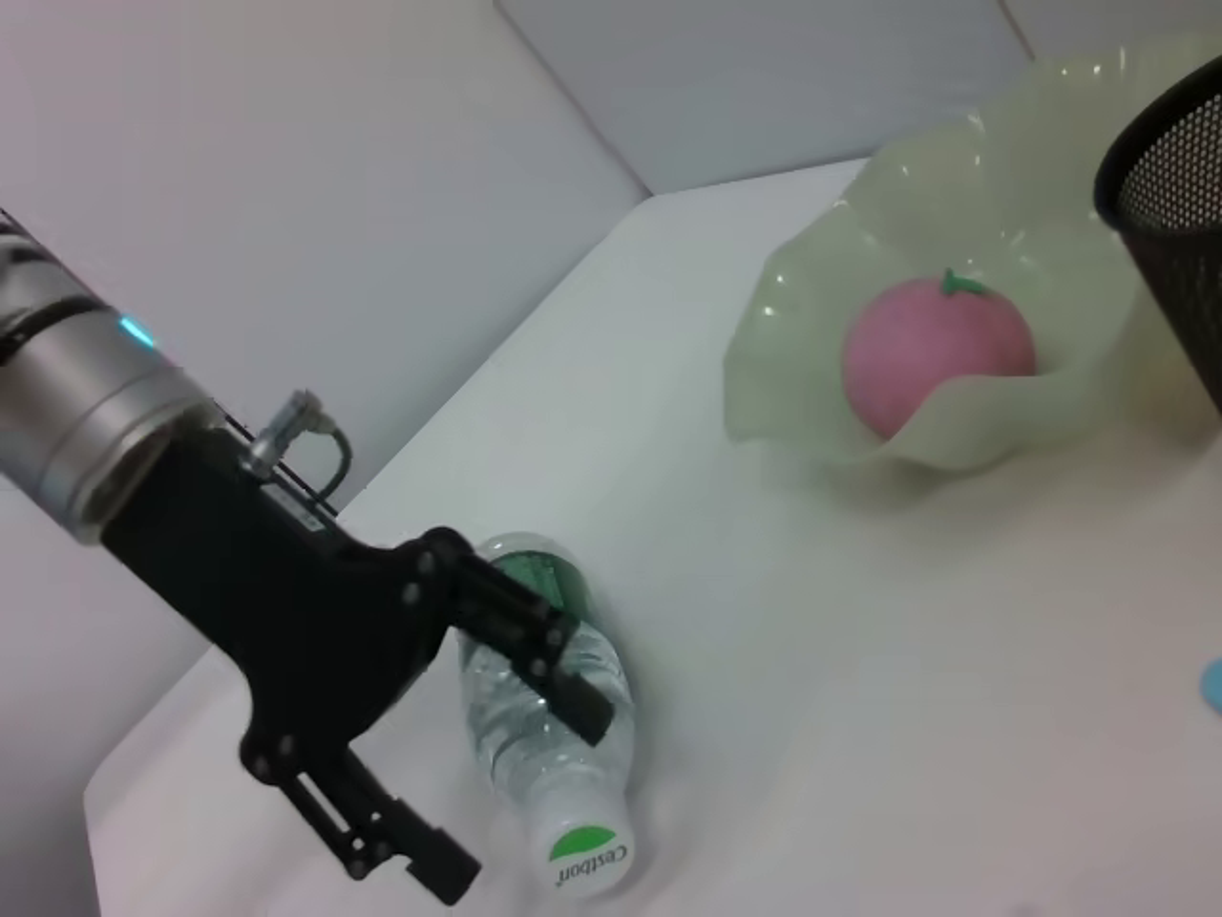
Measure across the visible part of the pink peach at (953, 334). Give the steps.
Actual size ≈ 6.3 cm
Edges: (844, 384), (1013, 307)
Apparent size = sqrt((1013 - 844)^2 + (384 - 307)^2) = 186 px
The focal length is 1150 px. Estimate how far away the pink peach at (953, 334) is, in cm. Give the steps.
Depth = focal length * actual size / apparent size = 1150 * 6.3 / 186 = 39.0 cm
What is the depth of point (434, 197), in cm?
85.9
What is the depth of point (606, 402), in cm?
67.2
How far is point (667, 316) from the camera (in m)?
0.709
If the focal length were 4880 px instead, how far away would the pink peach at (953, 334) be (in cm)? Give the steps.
Depth = focal length * actual size / apparent size = 4880 * 6.3 / 186 = 165.3 cm
